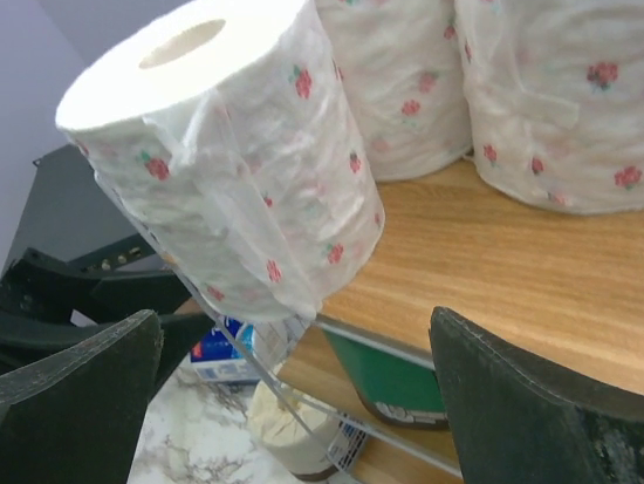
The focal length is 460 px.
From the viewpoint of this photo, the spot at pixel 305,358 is 40.3 cm away.
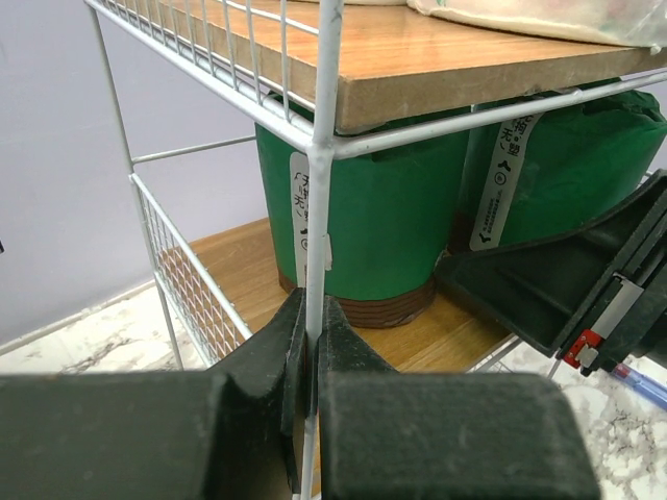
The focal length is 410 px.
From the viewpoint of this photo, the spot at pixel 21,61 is 40.8 cm away.
